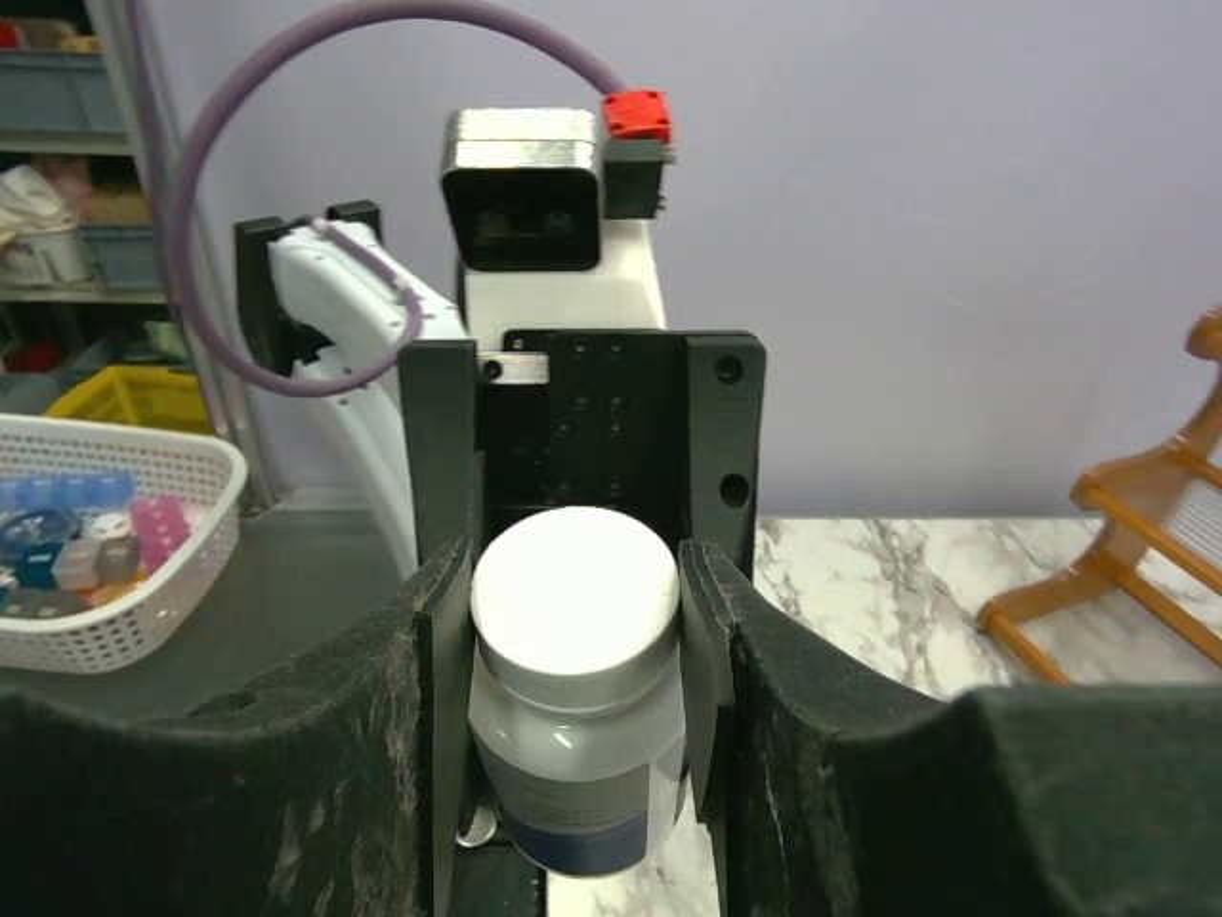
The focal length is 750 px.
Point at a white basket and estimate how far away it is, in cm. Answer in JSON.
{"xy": [197, 469], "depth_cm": 70.1}
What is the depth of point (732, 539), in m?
0.191
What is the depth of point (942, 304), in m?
0.706
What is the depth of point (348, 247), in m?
0.450
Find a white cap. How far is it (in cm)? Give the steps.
Pixel: (575, 591)
Edge pixels: (575, 507), (575, 709)
Size in the image = 709 - 507 = 202 px
Physical size: about 3.9 cm
Depth = focal length * physical size / size in the image = 750 * 3.9 / 202 = 14.5 cm
